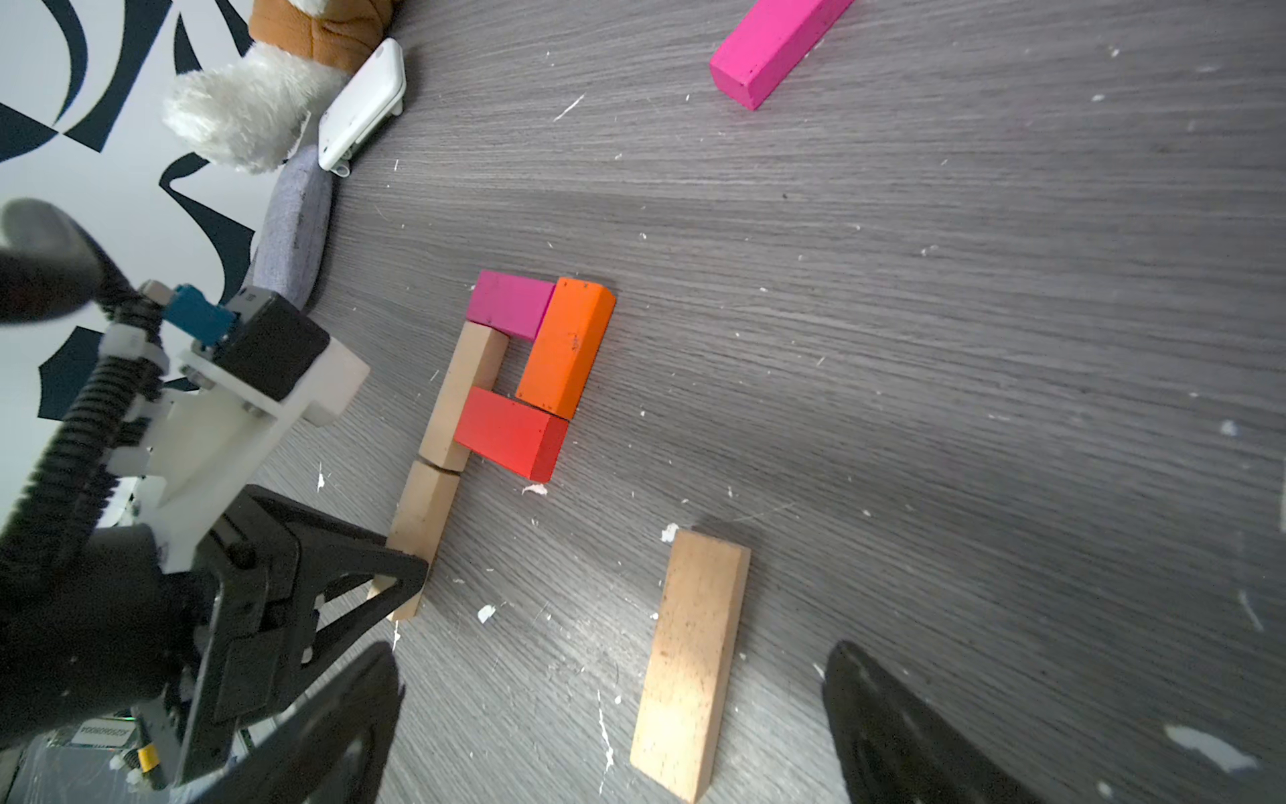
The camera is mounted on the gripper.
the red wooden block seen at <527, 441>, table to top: 0.015 m
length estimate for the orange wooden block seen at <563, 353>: 0.059 m
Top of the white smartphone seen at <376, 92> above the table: 0.028 m
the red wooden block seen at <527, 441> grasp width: 0.029 m
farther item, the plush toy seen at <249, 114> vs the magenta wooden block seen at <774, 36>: the plush toy
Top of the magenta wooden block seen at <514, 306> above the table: 0.015 m
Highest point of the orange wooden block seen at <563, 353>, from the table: 0.015 m
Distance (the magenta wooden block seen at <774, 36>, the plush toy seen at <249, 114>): 0.430 m
